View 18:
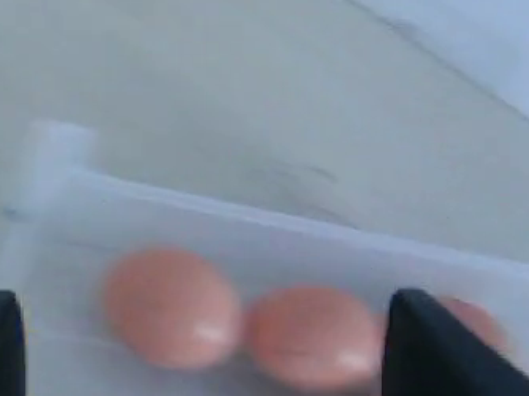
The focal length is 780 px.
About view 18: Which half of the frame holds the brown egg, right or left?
Left
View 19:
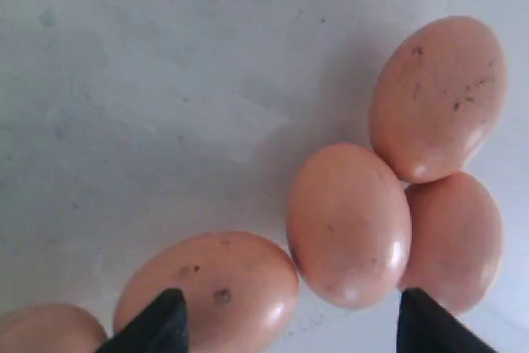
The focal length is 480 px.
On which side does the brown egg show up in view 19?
Right
